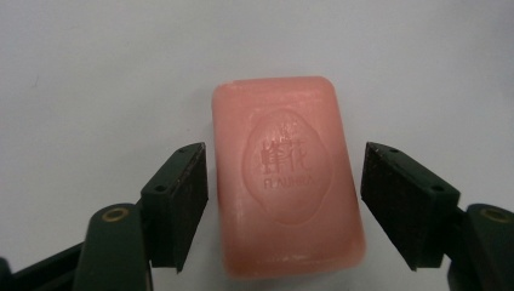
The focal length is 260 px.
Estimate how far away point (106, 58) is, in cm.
13.7
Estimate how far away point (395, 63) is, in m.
0.146
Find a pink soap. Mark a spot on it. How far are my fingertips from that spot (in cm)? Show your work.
Where the fingertips would meet: pixel (280, 160), depth ≈ 11.2 cm
Pink soap: pixel (286, 176), depth ≈ 9.7 cm
Forward = object depth − fingertip depth = 9.7 − 11.2 = -1.5 cm
Right of the fingertips ≈ 0.1 cm
Down from the fingertips ≈ 0.5 cm
Distance = √(forward² + right² + down²) = √((-1.5)² + 0.1² + 0.5²) = 1.6 cm
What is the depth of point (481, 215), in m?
0.061
